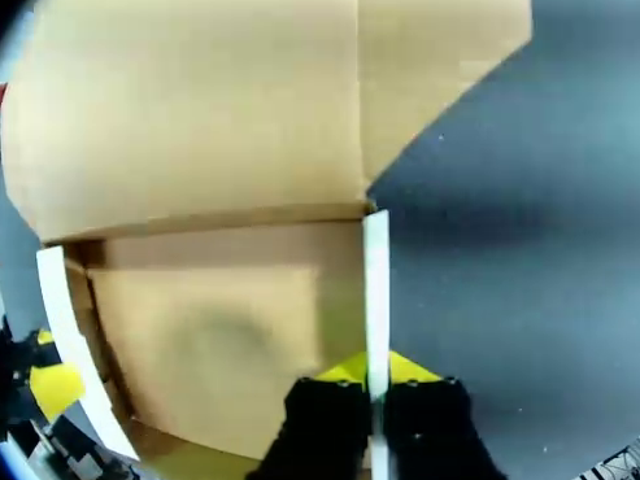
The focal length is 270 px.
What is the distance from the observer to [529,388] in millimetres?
97

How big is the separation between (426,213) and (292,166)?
55mm

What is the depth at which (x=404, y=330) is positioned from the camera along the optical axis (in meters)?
0.105

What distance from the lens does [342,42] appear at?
0.095m

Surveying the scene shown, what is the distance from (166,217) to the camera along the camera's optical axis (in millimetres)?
110

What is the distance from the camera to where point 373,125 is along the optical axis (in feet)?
0.320

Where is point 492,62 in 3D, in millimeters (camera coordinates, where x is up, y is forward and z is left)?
(85, 88, -75)

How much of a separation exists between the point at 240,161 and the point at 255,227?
0.088 feet

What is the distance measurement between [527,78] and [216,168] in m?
0.148

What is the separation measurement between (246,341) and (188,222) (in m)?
0.056

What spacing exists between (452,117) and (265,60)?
8.3 cm

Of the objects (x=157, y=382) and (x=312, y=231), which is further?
(x=157, y=382)

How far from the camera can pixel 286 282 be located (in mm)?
105

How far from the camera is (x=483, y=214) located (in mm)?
96

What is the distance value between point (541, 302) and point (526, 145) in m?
0.075

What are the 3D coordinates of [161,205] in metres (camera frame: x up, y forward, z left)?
(0.016, 0.110, 0.074)

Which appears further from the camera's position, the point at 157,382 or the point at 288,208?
the point at 157,382

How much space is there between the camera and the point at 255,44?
9.7 centimetres

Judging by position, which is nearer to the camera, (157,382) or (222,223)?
(222,223)

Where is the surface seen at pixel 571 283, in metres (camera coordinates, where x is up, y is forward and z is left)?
(-0.021, 0.089, -0.121)

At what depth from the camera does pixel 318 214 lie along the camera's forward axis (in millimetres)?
100
